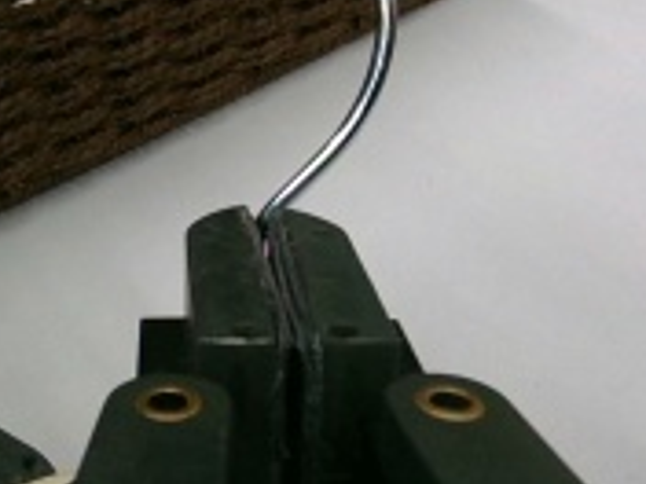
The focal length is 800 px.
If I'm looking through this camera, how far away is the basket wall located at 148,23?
The basket wall located at 148,23 sits about 10.2 inches away.
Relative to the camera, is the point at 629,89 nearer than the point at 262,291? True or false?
false
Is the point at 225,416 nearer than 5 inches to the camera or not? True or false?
true
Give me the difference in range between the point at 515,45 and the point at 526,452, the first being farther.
About 10.7 inches.
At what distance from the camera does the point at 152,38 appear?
Roughly 10.4 inches.
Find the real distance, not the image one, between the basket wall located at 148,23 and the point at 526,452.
Straight line: 8.8 inches.
